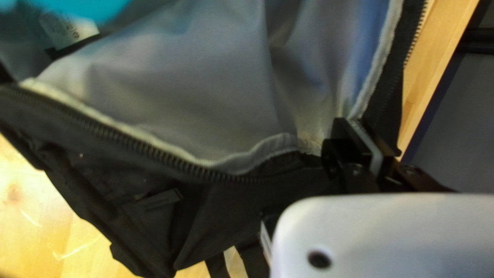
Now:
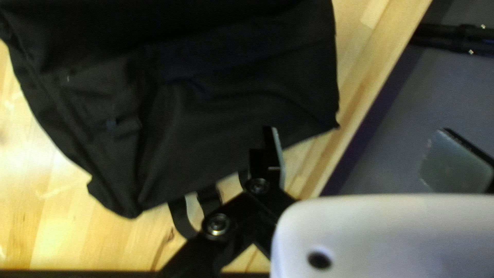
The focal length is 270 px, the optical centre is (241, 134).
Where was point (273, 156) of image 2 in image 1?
on the gripper
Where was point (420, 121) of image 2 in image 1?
[476, 134]
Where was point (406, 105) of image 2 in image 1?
[456, 117]
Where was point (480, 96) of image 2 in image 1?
out of view
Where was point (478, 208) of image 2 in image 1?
on the gripper
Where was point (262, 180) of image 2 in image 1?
on the gripper
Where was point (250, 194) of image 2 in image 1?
on the gripper
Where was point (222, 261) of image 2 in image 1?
on the gripper
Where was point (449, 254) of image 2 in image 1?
on the gripper
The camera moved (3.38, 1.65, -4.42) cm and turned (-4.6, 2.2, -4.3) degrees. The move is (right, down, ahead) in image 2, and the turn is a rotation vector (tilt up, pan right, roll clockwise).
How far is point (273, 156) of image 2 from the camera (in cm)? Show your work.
Same point in image 1: it moves with the camera, so can't triangulate
Estimated depth ≈ 13.4 cm
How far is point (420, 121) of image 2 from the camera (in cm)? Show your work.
Same point in image 1: (476, 134)
Lens distortion: small
Corrected for the turn = (476, 134) rotated by (4.6, -2.2, 4.3) degrees = (459, 129)
Parallax in x = 459 − 420 = 39 px
Pixels from centre = 459 − 241 = 218 px
Depth = (focal length × move right − pixels from centre × move ahead) / parallax = (270 × 3.38 − 218 × (-4.42)) / 39 = (912.6 − (-963.56)) / 39 = 1876.16 / 39 = 48.1 cm
